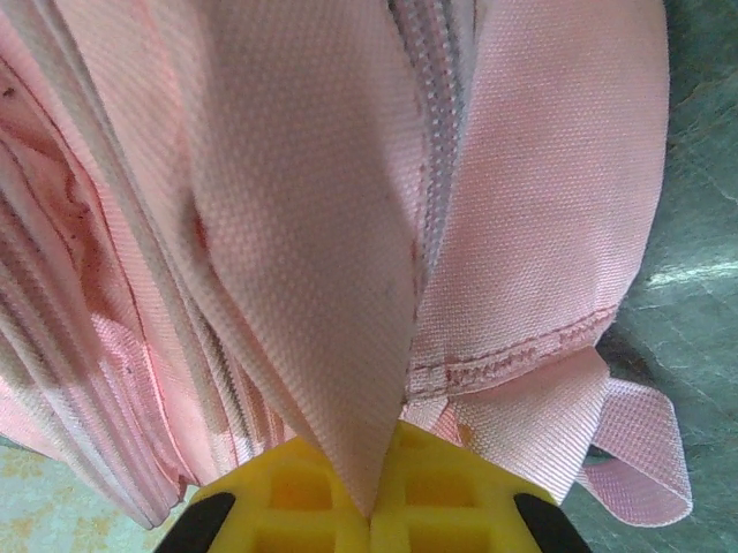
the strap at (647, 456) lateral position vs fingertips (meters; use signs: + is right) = +0.084
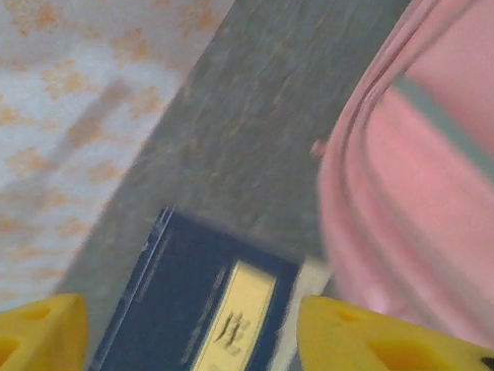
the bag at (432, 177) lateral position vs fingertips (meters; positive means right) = +0.129
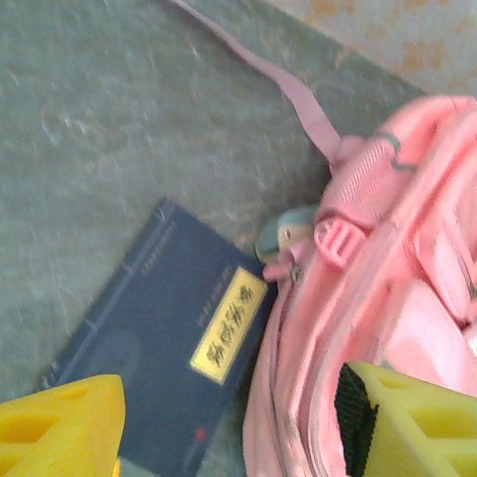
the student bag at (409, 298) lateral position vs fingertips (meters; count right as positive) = +0.134
